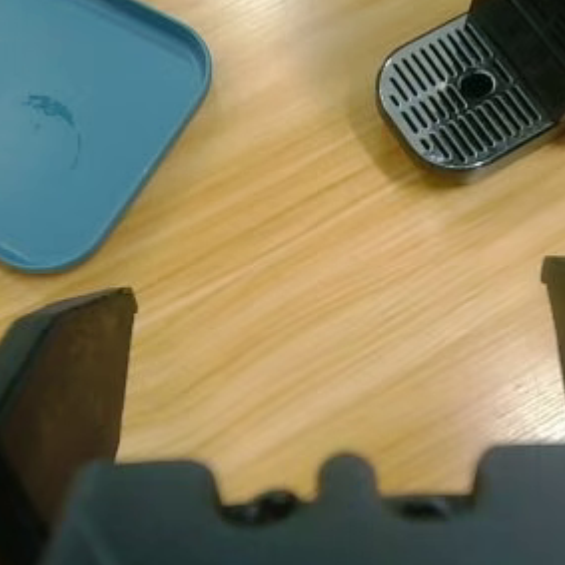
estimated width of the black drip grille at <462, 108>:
0.069 metres
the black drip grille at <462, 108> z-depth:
0.319 metres
